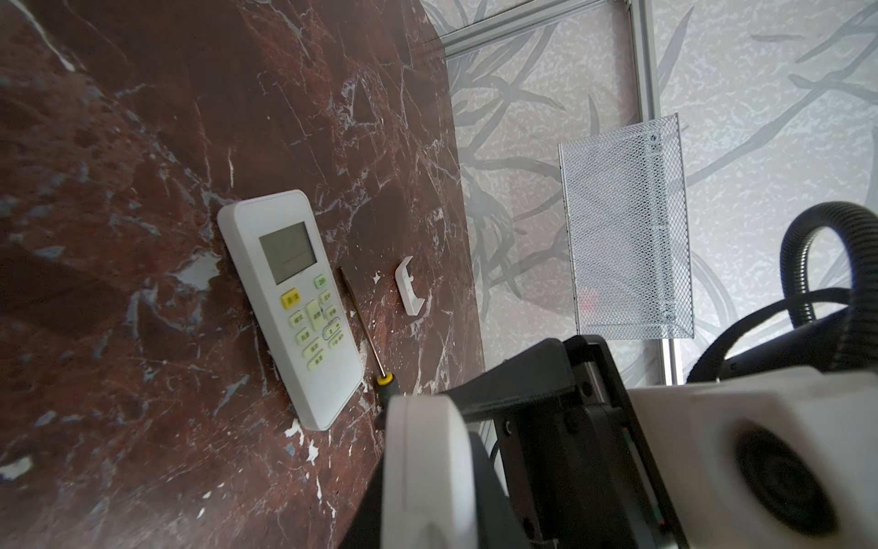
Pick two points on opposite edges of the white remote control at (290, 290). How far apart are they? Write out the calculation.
True size ≈ 13.0 cm
Edge pixels: (258, 197), (335, 418)
Apparent size = √((335 - 258)² + (418 - 197)²) = 234 px
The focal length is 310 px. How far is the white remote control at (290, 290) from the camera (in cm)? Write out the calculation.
Distance = focal length × true size / apparent size = 310 × 13.0 / 234 = 17.2 cm
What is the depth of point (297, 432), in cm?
18.8
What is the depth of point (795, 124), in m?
0.526
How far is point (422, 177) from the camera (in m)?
0.437
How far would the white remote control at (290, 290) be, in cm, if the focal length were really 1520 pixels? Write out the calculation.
Distance = focal length × true size / apparent size = 1520 × 13.0 / 234 = 84.4 cm
